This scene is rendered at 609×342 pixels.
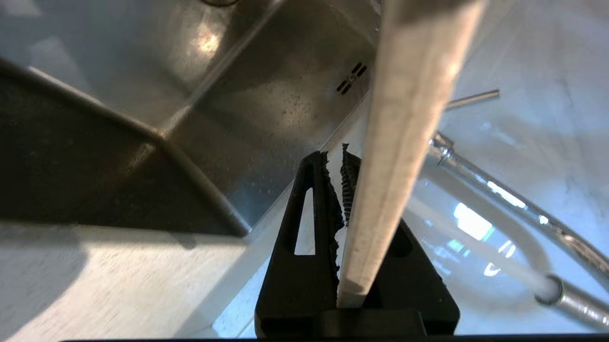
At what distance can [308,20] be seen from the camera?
1.443ft

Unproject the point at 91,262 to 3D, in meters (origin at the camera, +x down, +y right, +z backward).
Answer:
(0.056, -0.131, -0.186)

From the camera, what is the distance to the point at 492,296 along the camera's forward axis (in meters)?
0.399

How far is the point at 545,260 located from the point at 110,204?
48.4 cm

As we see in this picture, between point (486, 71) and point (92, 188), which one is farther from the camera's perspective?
point (486, 71)

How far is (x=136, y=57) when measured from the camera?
352mm

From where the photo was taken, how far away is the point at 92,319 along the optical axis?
0.732 ft

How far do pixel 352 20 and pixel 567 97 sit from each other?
0.325 meters

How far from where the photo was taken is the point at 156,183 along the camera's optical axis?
1.103 ft

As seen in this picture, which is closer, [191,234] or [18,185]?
[18,185]

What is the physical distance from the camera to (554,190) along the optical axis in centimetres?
40.9

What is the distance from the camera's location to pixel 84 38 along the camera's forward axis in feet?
0.985

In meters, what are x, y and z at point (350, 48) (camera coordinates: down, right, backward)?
(-0.170, 0.061, -0.421)

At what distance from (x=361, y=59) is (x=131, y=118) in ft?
1.020

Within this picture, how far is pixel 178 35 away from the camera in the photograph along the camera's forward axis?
37.4cm

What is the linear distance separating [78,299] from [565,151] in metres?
0.562

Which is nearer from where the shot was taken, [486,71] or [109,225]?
[109,225]
